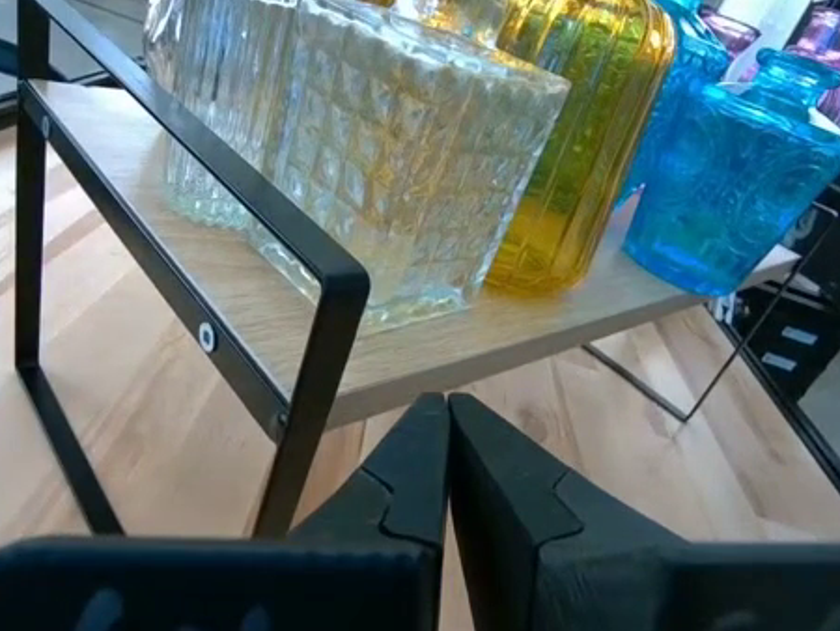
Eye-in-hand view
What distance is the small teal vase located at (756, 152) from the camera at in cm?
24.0

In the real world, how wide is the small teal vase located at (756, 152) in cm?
6.6

